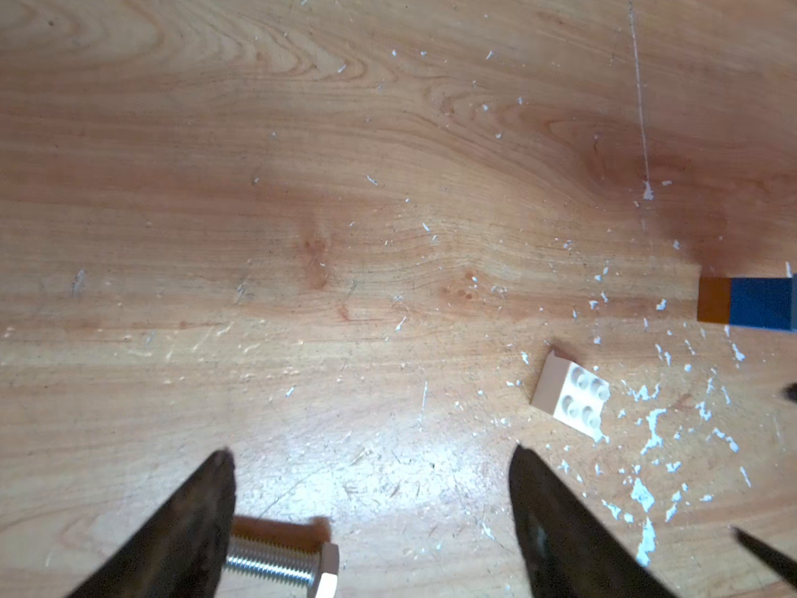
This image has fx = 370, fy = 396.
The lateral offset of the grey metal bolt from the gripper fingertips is 0.052 meters to the left.
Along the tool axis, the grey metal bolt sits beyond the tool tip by 0.030 meters.
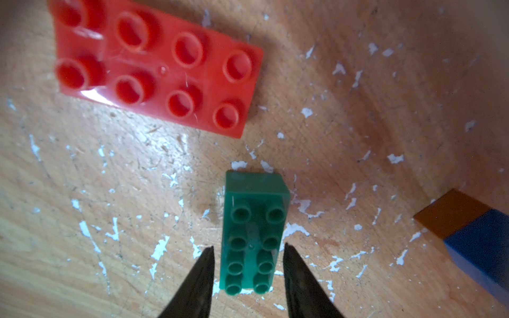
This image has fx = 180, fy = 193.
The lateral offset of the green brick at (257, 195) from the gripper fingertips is 0.003 meters to the right.
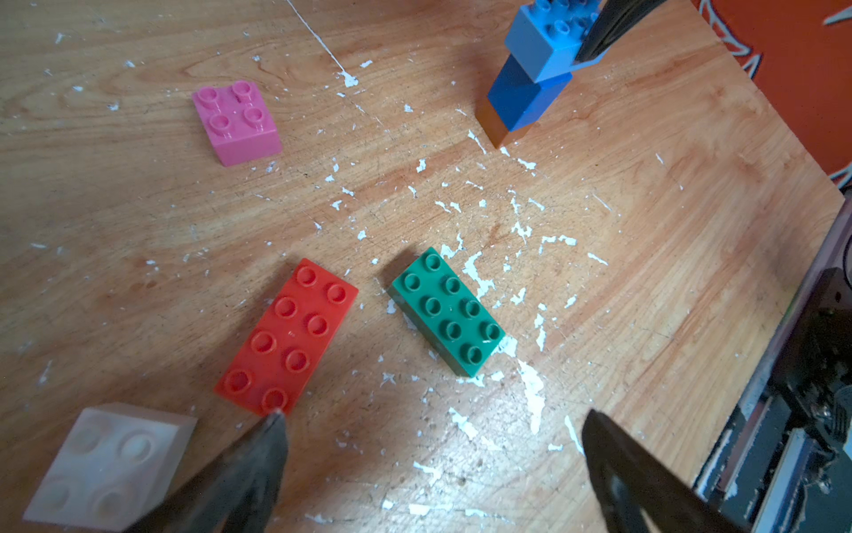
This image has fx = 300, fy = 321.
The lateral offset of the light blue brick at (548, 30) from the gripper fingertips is 0.065 meters to the right.
